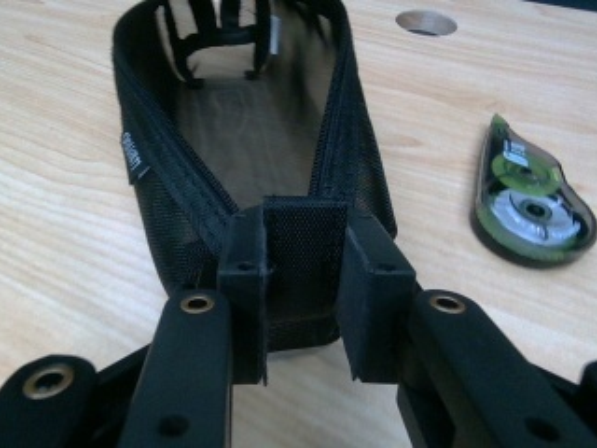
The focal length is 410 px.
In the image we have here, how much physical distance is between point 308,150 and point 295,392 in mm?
134

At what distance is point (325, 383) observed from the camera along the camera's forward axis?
0.147 meters

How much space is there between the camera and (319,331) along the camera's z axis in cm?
13.0

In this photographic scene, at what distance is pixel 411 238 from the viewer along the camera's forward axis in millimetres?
194

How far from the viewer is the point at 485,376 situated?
59mm

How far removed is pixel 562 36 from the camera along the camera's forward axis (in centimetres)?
34.5

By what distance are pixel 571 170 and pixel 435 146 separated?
7.2 centimetres

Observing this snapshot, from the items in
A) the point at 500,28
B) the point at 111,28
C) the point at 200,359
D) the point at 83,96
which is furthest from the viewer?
the point at 500,28

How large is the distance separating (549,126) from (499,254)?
4.68 inches

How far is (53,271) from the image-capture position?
166 millimetres

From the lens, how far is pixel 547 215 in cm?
19.0

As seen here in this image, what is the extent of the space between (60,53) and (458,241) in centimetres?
29.8

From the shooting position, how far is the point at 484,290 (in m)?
0.179

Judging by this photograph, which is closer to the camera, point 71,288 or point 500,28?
point 71,288

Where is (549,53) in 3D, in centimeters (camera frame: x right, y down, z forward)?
(18.8, -12.9, 32.5)

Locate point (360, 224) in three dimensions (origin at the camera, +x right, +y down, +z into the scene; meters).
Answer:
(0.014, 0.000, 0.095)

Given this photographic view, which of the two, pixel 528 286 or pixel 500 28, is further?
pixel 500 28

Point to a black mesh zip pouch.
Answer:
(256, 140)
